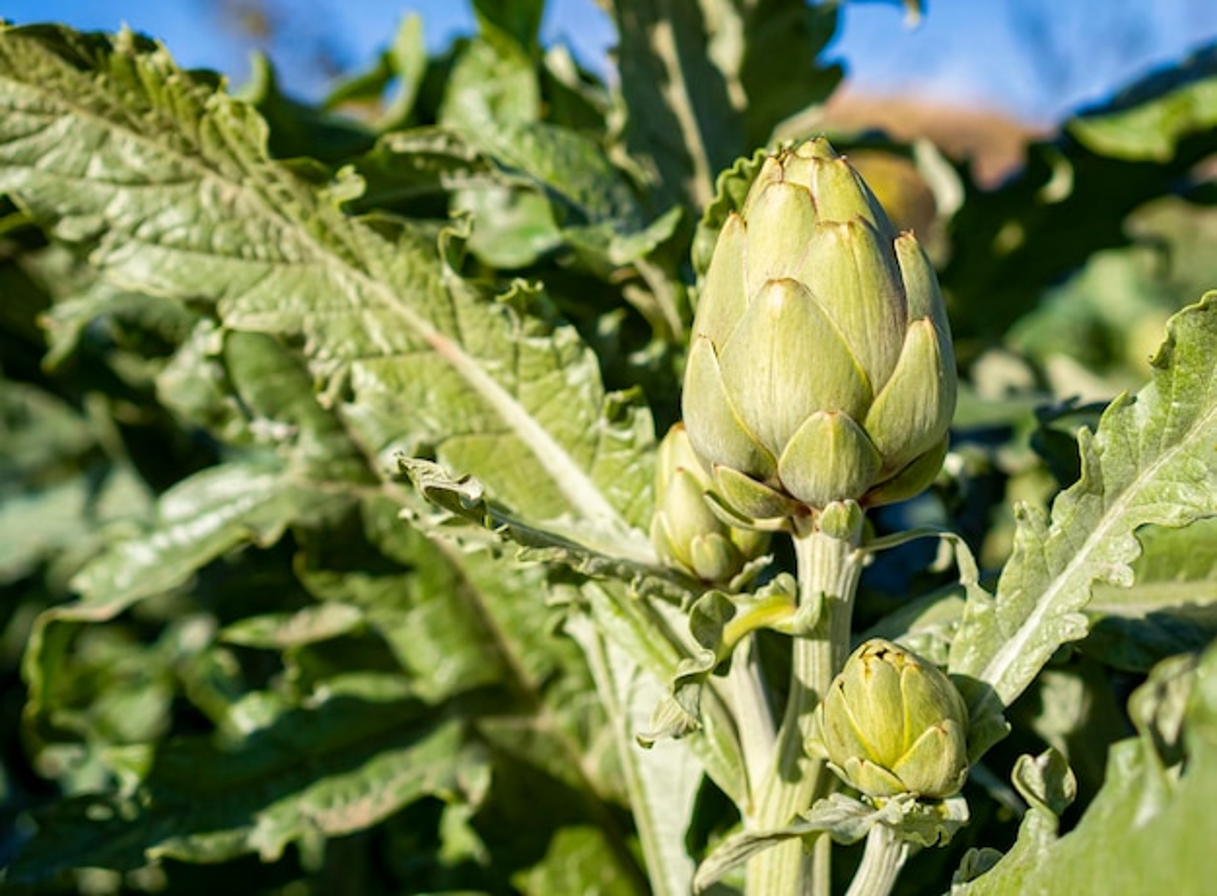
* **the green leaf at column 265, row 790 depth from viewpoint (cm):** 79.4
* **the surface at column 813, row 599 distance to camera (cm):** 61.1
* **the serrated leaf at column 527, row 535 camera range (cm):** 62.8
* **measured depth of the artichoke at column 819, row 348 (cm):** 57.4
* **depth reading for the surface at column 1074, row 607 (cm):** 61.1
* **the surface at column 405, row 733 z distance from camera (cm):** 83.1
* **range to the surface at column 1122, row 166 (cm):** 103.7
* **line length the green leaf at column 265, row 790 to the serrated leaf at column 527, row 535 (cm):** 22.4
